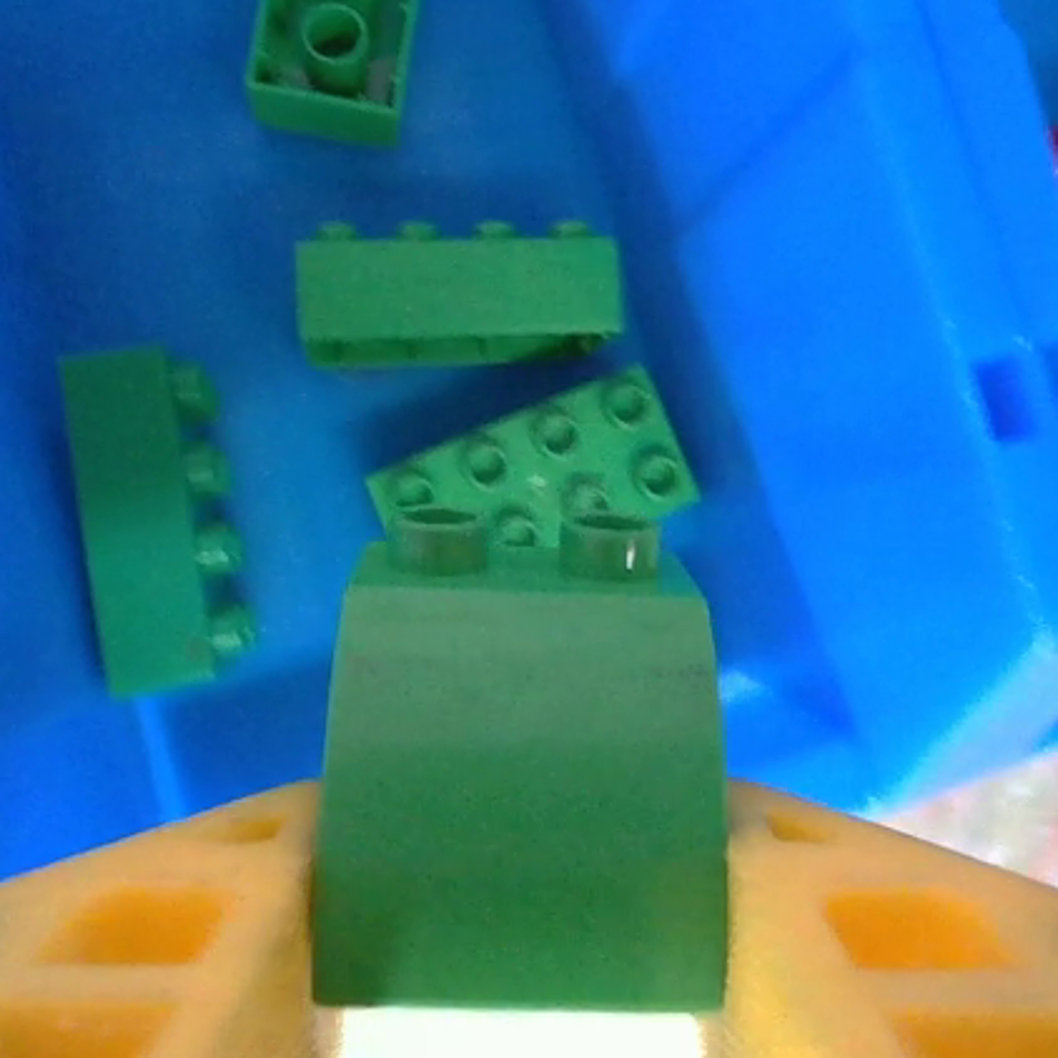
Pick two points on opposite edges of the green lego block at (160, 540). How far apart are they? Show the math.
Actual size ≈ 6.2 cm
Opposite edges: (131, 350), (182, 682)
Size in the image = √((182 - 131)² + (682 - 350)²) = 336 px
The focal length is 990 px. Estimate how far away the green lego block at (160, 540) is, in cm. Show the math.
Distance = focal length · actual size / size in the image = 990 · 6.2 / 336 = 18.3 cm
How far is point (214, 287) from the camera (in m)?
0.22
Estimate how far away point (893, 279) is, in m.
0.13
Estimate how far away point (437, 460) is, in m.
0.20
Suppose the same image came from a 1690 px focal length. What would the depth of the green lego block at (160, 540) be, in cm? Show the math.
Distance = focal length · actual size / size in the image = 1690 · 6.2 / 336 = 31.2 cm
